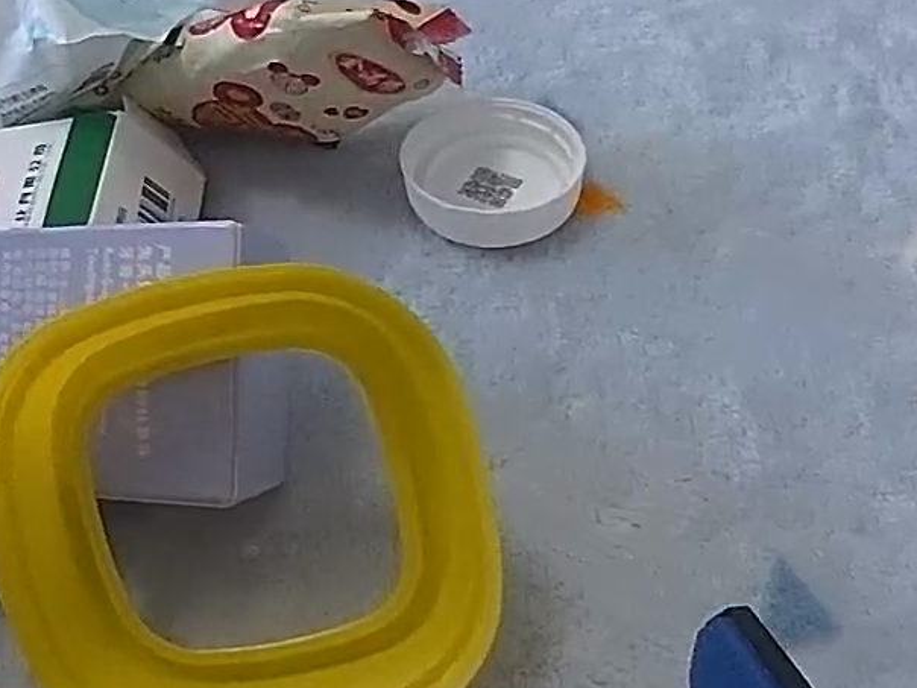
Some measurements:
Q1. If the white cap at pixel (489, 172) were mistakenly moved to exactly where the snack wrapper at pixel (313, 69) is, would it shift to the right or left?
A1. left

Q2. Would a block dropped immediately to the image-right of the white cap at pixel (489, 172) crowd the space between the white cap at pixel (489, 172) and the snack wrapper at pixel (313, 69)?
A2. no

